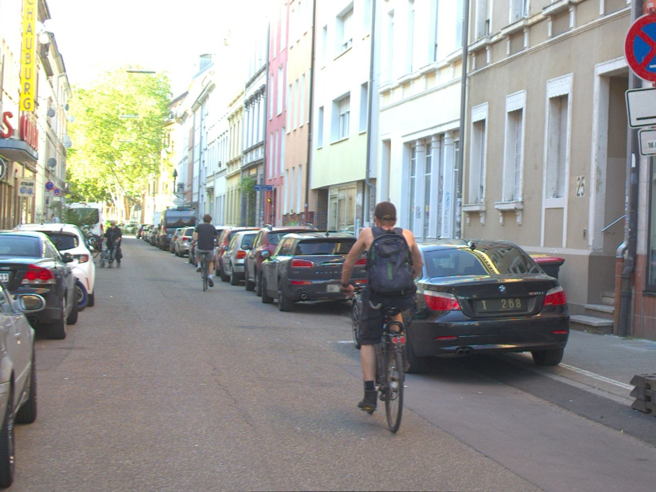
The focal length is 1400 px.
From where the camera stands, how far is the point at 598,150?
2159 centimetres

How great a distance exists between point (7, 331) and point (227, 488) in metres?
1.59

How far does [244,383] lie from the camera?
1378 cm

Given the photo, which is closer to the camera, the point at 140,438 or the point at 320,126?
the point at 140,438

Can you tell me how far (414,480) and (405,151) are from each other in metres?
28.0

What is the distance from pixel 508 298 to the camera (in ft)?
49.1

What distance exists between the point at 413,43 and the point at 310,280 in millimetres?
11969

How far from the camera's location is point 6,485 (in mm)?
7680

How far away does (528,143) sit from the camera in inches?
1023

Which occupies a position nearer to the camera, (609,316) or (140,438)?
(140,438)

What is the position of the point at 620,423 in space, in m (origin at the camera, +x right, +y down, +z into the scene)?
(2.56, 1.54, 12.29)

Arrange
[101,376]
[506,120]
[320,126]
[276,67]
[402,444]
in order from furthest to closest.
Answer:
1. [276,67]
2. [320,126]
3. [506,120]
4. [101,376]
5. [402,444]

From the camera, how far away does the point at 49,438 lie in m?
10.1

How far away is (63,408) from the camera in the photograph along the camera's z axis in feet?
38.9

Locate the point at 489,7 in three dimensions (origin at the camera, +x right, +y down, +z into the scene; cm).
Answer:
(328, -480, 2851)

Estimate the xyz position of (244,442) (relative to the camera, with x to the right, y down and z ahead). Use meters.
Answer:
(-0.60, 1.41, 10.11)

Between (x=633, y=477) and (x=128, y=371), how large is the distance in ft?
22.0

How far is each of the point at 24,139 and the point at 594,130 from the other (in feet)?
123

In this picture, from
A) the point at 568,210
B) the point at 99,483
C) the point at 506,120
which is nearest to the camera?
the point at 99,483

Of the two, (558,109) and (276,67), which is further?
(276,67)

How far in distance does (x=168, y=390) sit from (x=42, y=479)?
183 inches

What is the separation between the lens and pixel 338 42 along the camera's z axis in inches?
1908

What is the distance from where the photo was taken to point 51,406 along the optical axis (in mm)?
12020
